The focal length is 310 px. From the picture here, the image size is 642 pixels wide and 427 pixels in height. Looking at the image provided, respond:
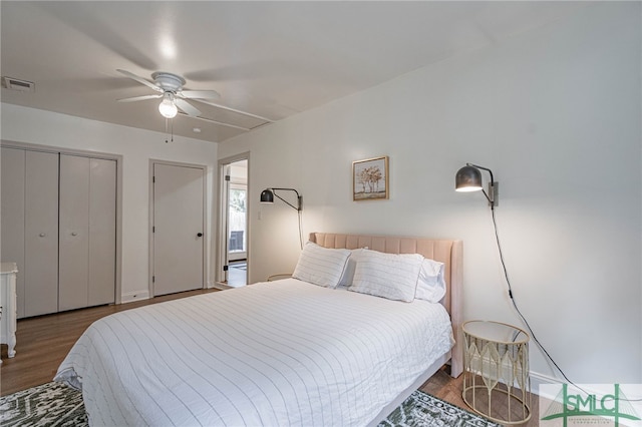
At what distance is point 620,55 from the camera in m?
1.85

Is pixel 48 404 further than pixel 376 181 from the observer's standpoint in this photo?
No

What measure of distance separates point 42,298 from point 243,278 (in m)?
2.92

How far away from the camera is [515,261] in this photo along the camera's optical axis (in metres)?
2.20

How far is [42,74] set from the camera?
110 inches

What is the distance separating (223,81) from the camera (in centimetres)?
294

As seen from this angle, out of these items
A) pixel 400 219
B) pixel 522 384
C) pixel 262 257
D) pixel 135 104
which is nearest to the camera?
pixel 522 384

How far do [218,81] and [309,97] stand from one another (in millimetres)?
958

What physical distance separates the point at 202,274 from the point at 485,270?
433 cm

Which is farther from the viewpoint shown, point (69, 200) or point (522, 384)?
point (69, 200)

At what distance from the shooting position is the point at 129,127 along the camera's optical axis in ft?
14.4

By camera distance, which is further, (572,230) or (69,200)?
(69,200)

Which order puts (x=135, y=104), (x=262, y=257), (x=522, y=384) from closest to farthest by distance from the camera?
(x=522, y=384) < (x=135, y=104) < (x=262, y=257)

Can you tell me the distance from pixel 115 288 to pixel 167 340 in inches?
138

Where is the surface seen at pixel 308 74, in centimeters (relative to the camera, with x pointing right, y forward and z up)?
(-12, 281, 128)

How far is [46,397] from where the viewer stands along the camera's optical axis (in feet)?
6.88

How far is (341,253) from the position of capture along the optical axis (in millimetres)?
2887

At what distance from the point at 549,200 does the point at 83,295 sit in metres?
5.29

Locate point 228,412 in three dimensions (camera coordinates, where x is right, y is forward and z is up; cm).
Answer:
(-31, 104, -68)

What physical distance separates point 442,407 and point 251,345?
1.34 meters

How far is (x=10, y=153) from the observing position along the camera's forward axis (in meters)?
3.60

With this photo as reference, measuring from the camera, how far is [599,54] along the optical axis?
1.91 m

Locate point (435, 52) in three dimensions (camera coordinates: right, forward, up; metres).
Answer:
(0.92, 2.46, 1.29)
